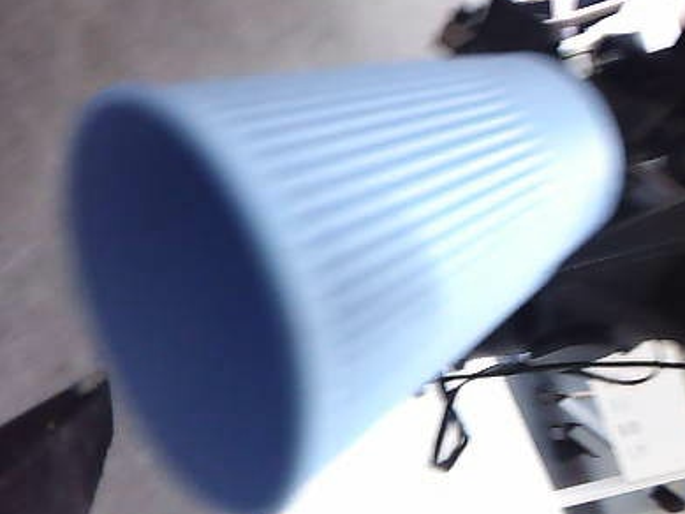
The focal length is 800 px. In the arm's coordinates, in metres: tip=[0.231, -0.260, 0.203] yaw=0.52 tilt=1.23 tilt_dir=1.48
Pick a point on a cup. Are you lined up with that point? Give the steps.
Cup: pixel (338, 275)
Where the gripper would land if lowered straight down: (412, 395)
Gap right in the image ≈ -0.030 m
Gap up in the image ≈ 0.007 m
Image right, in the arm's axes = (cos(yaw), sin(yaw)) = (cos(0.52), sin(0.52)) = (0.868, 0.497)
Image up, in the arm's axes = (-sin(yaw), cos(yaw)) = (-0.497, 0.868)
Move = gap right · image right + gap up · image up = -0.030 · (0.868, 0.497) + 0.007 · (-0.497, 0.868) = (-0.030, -0.009) m
New position = tip + move = (0.231, -0.260) + (-0.030, -0.009) = (0.201, -0.269) m
Distance to move = √((-0.030)² + (-0.009)²) = 0.031 m
Lined up (within 0.02 m)? 0.031 ≥ 0.02, so no
